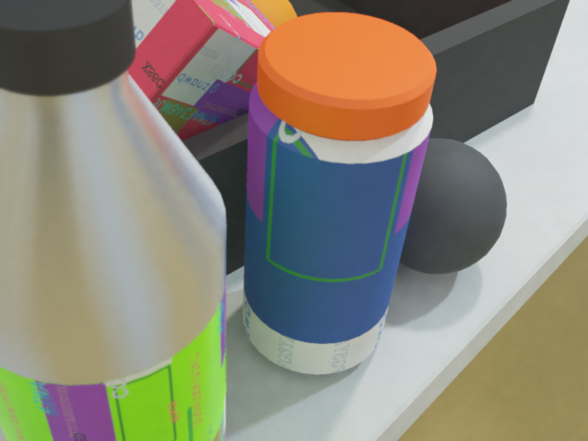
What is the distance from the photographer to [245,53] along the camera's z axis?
0.913 ft

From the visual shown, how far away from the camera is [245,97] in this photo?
1.000 ft

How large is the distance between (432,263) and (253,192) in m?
0.105

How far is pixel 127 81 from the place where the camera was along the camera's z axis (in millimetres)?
146

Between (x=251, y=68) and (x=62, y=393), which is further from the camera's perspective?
(x=251, y=68)

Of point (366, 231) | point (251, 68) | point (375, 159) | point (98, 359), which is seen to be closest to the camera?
point (98, 359)

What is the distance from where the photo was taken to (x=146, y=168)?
5.85 inches

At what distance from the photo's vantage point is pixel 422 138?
0.232 m

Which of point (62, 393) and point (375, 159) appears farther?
point (375, 159)

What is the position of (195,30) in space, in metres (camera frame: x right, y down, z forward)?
(-0.034, -0.066, 0.253)

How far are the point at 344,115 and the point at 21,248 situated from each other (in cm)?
10.3

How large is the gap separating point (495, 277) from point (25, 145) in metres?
0.262

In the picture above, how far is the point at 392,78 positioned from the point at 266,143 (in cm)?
4.4

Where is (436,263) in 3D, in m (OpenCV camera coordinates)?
(0.063, 0.019, 0.320)

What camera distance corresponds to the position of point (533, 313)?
1.474 m

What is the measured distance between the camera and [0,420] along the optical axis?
0.628ft

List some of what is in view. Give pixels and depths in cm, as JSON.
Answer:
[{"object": "ball", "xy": [453, 209], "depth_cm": 30.6}]

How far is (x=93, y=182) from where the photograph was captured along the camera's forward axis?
5.58 inches
